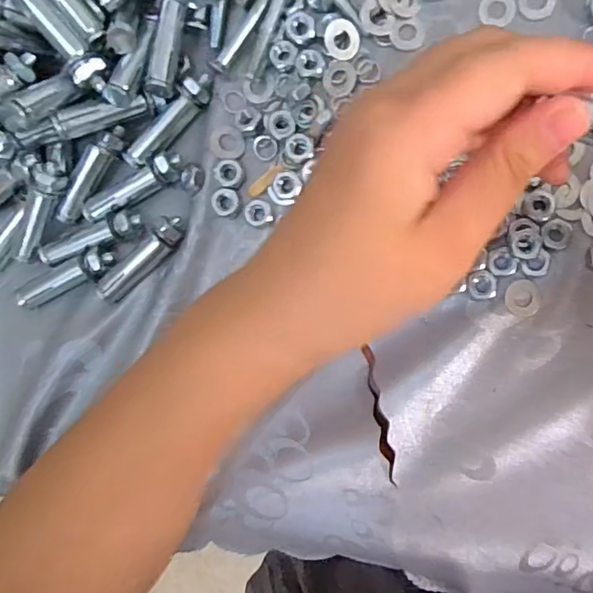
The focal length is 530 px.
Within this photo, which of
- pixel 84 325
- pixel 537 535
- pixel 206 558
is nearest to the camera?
pixel 537 535

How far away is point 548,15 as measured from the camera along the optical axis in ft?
0.778

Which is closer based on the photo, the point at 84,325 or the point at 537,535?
the point at 537,535

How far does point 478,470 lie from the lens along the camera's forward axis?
0.730ft

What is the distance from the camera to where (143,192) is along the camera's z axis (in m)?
0.280

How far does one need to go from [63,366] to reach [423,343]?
0.588 ft

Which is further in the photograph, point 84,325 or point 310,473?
point 84,325

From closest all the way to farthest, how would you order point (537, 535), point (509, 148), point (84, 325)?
1. point (509, 148)
2. point (537, 535)
3. point (84, 325)

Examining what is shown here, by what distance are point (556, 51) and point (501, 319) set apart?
11.6 cm

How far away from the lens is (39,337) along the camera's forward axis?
0.291 m

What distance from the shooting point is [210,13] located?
27.5 cm

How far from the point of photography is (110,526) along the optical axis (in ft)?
0.689

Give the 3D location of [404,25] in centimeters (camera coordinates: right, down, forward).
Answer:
(5.2, -12.4, 25.4)

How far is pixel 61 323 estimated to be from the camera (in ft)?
0.946

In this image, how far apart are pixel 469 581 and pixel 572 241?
0.164 metres

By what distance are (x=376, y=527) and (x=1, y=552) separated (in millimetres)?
159

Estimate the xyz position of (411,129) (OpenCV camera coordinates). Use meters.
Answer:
(0.031, -0.043, 0.140)

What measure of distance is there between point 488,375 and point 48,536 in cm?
19.2

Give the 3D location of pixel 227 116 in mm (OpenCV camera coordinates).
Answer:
(-31, -85, 271)

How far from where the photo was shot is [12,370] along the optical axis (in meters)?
0.287

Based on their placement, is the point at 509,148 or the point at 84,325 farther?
the point at 84,325

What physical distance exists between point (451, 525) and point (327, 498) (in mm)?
58

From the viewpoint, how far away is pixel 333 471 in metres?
0.239
